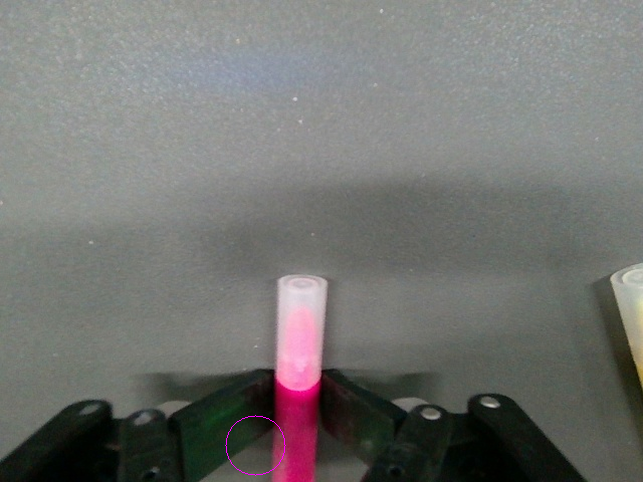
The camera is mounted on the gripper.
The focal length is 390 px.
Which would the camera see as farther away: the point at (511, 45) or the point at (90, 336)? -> the point at (90, 336)
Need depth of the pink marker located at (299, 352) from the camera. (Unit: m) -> approximately 0.124 m
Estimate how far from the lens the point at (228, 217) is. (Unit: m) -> approximately 0.125 m
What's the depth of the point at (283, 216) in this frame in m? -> approximately 0.126 m
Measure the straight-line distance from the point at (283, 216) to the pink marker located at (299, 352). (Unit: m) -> approximately 0.044 m
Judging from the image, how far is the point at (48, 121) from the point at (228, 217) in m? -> approximately 0.060 m
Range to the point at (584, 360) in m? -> approximately 0.142 m
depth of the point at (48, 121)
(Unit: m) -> approximately 0.117 m
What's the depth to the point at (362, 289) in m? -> approximately 0.133 m
